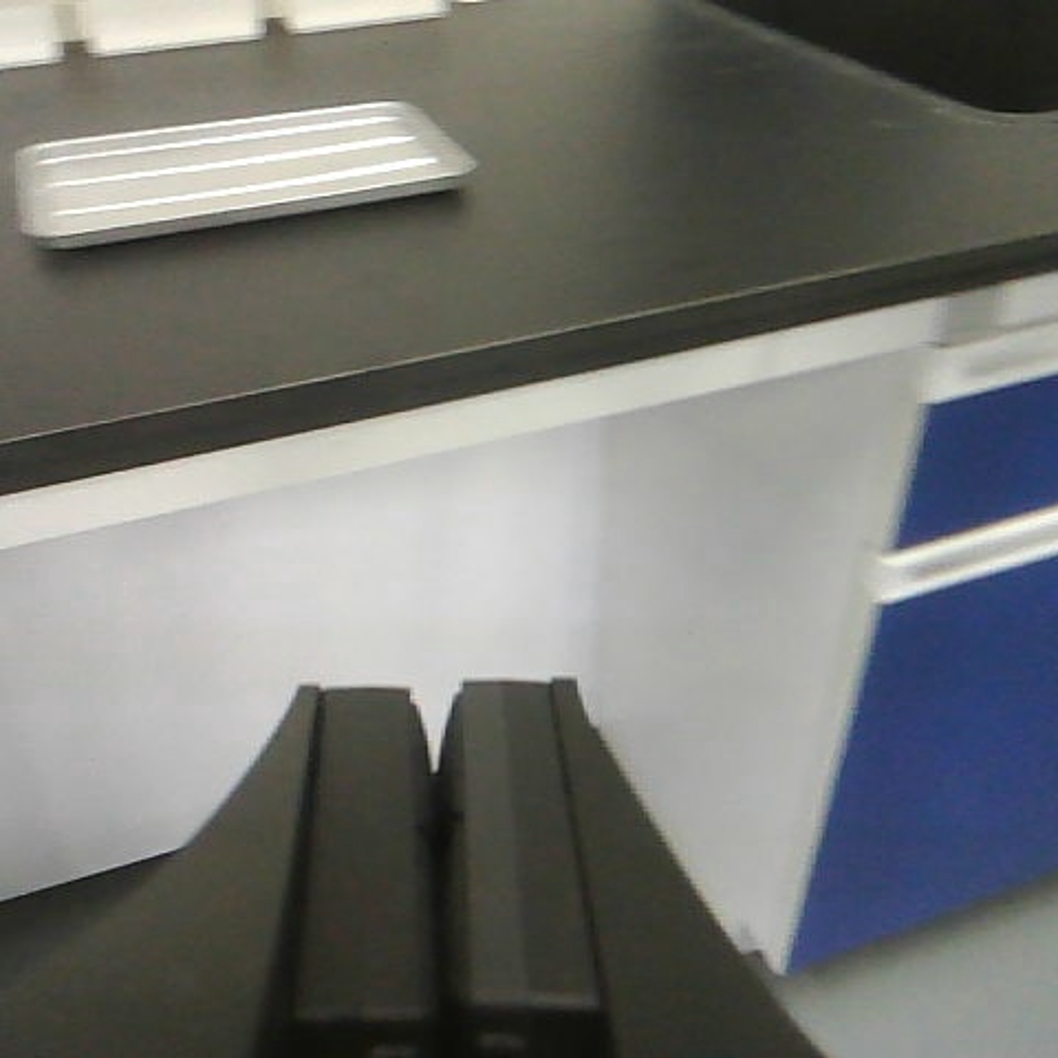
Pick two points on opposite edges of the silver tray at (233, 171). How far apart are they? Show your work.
Physical size ≈ 25.1 cm
Edges: (19, 200), (454, 143)
Size in the image = √((454 − 19)² + (200 − 143)²) = 439 px
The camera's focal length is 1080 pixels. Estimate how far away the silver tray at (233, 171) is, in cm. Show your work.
Distance = focal length × physical size / size in the image = 1080 × 25.1 / 439 = 61.7 cm
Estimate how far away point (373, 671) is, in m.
1.07
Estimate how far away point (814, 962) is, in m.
0.93
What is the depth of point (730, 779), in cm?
92.0
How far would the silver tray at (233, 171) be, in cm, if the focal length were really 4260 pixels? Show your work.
Distance = focal length × physical size / size in the image = 4260 × 25.1 / 439 = 243.6 cm
